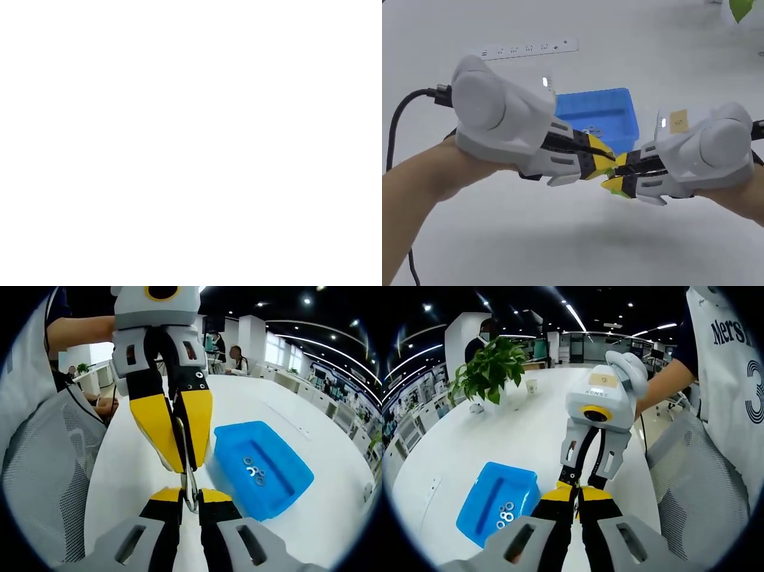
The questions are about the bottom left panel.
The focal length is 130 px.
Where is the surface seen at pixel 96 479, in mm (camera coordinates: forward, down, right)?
(167, 85, -169)

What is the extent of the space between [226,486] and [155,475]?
11.5 centimetres

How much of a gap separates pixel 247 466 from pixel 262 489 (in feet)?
0.17

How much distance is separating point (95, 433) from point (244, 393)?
603mm

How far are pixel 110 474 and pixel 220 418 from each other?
0.30 m

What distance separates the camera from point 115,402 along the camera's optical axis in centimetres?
74.9

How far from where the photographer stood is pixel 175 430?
7.1 centimetres

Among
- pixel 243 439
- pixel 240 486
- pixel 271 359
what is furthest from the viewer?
pixel 271 359

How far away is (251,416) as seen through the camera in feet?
1.20

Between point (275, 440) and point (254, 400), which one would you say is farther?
point (254, 400)

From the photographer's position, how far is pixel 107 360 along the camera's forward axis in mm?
3067

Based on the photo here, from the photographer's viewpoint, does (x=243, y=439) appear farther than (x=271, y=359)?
No

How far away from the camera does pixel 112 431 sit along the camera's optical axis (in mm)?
278

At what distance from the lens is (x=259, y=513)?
11.4 cm

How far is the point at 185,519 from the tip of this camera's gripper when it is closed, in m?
0.06

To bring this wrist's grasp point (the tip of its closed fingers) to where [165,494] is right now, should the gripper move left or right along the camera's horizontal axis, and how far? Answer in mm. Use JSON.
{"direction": "left", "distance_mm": 24}

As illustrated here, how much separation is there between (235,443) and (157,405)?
0.21m

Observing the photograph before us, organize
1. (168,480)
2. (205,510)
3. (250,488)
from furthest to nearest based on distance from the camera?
1. (168,480)
2. (250,488)
3. (205,510)

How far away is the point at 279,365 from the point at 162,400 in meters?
6.11

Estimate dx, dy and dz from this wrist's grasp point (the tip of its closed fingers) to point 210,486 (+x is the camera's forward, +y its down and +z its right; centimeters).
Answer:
(5.5, 2.3, 2.5)

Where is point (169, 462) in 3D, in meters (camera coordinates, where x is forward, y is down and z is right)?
(0.067, 0.017, -0.012)

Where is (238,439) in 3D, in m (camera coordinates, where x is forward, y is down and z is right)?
(0.247, 0.016, 0.097)

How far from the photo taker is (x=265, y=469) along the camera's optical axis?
20.2cm

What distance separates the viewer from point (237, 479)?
164mm

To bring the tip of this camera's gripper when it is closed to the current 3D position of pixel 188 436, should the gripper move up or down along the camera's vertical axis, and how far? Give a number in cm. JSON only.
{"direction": "up", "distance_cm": 5.9}

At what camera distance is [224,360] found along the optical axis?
208.5cm

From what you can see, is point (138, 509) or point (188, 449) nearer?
point (188, 449)
